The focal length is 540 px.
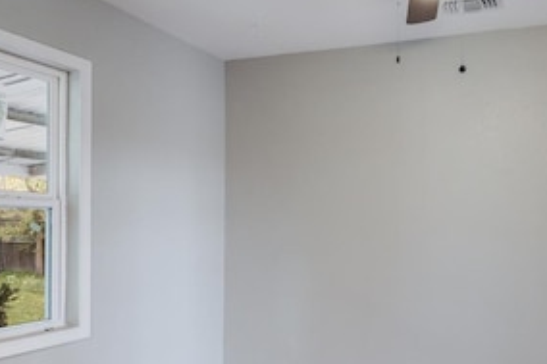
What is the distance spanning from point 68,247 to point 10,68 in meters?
0.84

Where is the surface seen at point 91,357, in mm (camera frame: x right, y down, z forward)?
(-874, 881, 2817)

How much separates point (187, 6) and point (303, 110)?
933 millimetres

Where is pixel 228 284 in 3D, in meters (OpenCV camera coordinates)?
(-0.28, 0.71, 3.74)

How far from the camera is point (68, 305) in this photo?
9.25 ft

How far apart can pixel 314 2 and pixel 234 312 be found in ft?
6.72

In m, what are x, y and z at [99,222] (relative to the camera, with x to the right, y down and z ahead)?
(-0.85, 0.22, 2.93)

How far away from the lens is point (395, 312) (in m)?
3.14

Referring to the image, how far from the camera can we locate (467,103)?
302 centimetres

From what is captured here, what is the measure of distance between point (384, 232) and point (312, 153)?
70cm

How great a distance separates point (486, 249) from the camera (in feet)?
9.50

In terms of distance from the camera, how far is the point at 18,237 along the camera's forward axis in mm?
2711

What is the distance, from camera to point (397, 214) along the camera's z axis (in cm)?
319

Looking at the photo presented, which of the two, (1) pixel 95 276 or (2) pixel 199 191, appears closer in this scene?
(1) pixel 95 276

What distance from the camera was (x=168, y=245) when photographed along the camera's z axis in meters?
3.35

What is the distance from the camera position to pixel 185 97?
3533 millimetres

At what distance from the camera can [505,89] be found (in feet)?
9.58

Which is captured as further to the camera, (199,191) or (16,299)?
(199,191)

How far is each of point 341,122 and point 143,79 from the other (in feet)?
3.80

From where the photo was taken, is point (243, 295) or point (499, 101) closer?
point (499, 101)

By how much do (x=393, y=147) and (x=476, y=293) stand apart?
3.31ft
